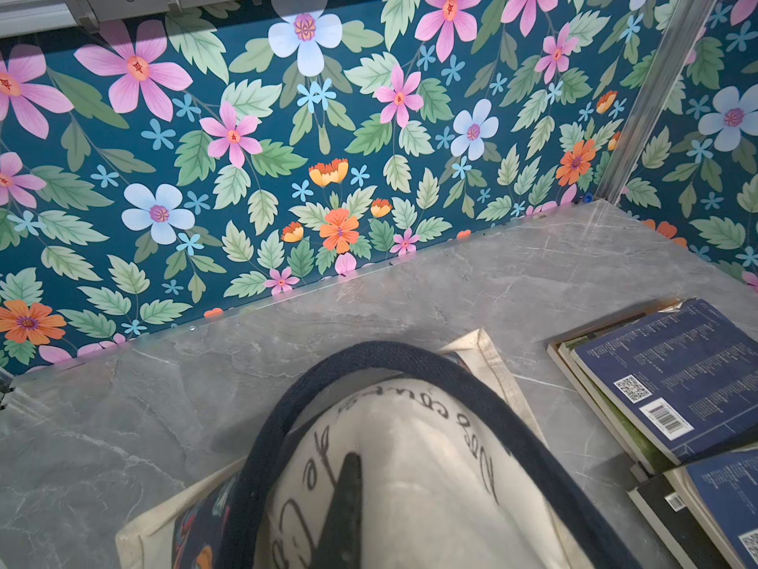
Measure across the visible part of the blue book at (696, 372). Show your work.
Actual size ≈ 16.0 cm
Edge pixels: (672, 306), (722, 441)
Apparent size = √((722 − 672)² + (441 − 306)²) = 144 px
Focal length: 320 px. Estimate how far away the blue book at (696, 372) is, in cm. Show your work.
Depth = focal length × actual size ÷ apparent size = 320 × 16.0 ÷ 144 = 35.6 cm
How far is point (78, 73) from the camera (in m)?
0.344
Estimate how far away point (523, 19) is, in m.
0.444
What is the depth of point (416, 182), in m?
0.546
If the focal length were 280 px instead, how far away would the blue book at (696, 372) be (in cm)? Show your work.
Depth = focal length × actual size ÷ apparent size = 280 × 16.0 ÷ 144 = 31.1 cm
